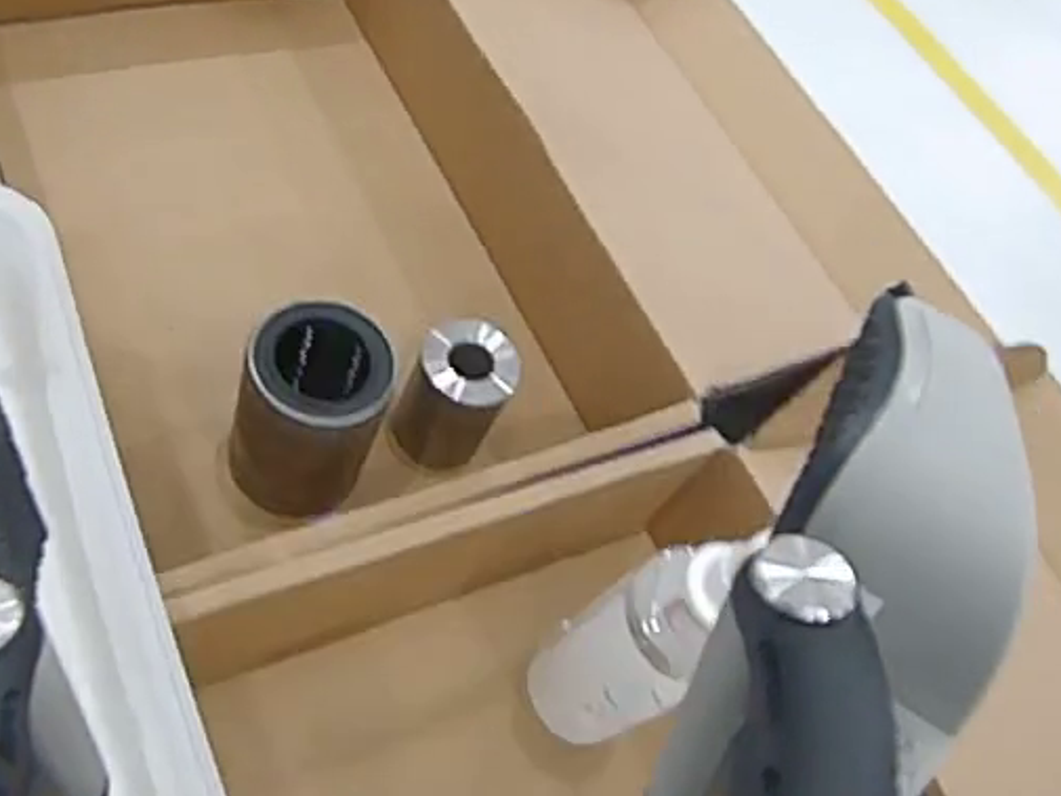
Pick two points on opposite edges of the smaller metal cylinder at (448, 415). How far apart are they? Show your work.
Physical size ≈ 6.4 cm
Endpoints: (426, 468), (488, 321)
Size in the image = √((488 − 426)² + (468 − 321)²) = 160 px
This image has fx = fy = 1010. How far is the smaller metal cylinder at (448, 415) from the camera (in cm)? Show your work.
Depth = focal length × physical size / size in the image = 1010 × 6.4 / 160 = 40.4 cm
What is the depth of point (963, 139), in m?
1.794
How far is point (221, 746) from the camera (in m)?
0.329
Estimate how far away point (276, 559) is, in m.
0.303
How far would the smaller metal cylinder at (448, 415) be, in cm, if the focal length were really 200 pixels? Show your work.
Depth = focal length × physical size / size in the image = 200 × 6.4 / 160 = 8.0 cm
